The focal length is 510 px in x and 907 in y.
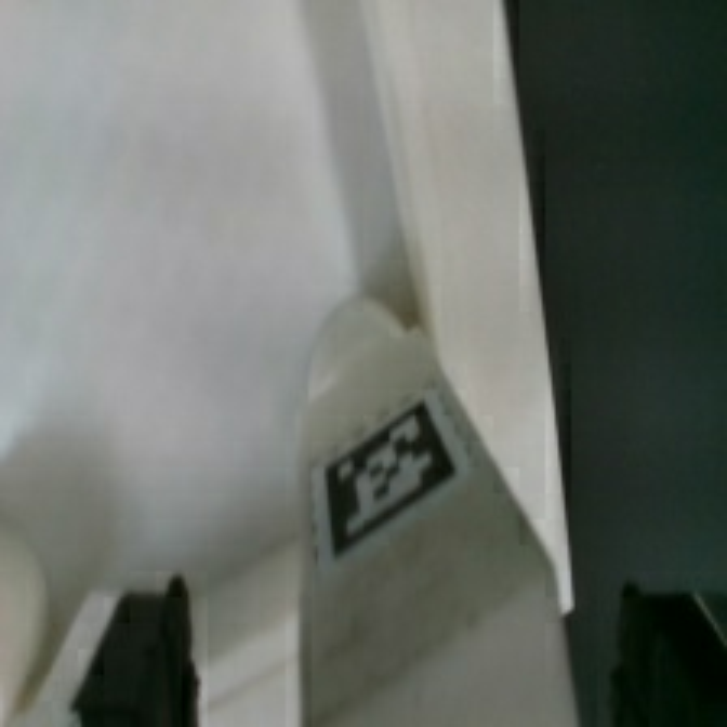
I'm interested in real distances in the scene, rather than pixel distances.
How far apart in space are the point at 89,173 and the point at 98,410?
3.6cm

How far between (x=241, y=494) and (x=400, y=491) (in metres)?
0.082

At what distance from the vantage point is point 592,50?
0.147 metres

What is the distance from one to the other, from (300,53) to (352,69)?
14 millimetres

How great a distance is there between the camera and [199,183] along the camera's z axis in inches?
5.38

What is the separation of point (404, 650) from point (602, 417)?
126mm

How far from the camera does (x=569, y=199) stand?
15.3 centimetres

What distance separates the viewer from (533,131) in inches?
5.83

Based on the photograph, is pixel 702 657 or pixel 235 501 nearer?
pixel 702 657

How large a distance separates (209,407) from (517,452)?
8.5 cm

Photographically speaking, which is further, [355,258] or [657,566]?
[657,566]

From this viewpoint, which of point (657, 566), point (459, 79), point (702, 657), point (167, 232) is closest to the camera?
point (702, 657)

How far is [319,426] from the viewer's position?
110mm

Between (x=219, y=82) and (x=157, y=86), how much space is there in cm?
1.5

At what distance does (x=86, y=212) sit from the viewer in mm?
134

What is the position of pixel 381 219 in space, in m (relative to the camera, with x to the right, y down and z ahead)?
(0.004, -0.022, 0.143)

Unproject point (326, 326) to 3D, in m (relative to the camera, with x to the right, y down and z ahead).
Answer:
(-0.012, -0.005, 0.145)

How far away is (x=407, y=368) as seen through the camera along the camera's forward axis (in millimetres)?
109

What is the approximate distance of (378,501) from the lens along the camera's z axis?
8.3cm

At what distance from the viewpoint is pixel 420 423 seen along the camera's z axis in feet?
0.302

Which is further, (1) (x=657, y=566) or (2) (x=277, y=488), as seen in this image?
(1) (x=657, y=566)

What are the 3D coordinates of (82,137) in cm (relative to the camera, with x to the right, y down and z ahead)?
(-7.3, -3.2, 13.2)

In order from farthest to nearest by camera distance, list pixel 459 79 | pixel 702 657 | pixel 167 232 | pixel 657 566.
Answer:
pixel 657 566
pixel 167 232
pixel 459 79
pixel 702 657
